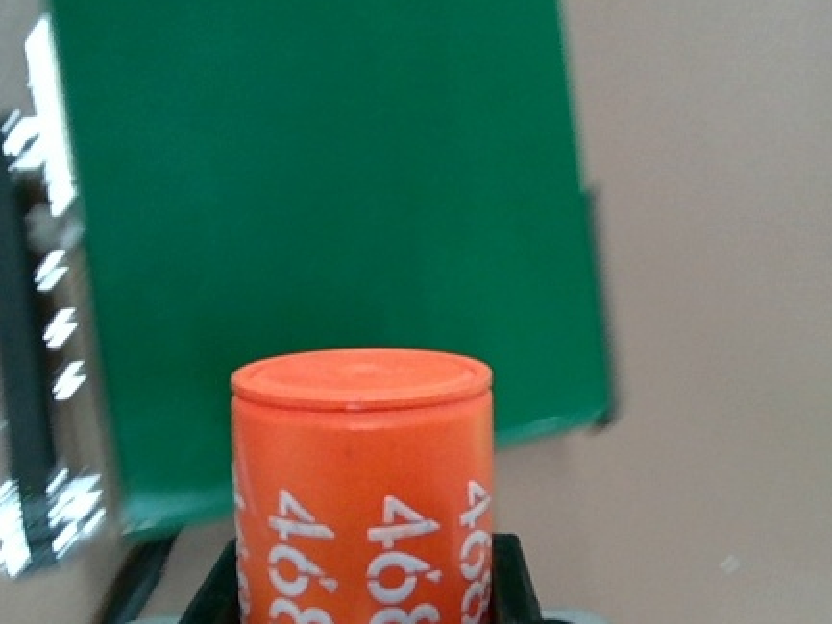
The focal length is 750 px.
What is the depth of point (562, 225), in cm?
23.5
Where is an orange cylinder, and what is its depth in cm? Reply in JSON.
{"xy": [362, 448], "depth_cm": 11.2}
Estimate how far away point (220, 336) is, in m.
0.199
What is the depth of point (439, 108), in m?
0.220
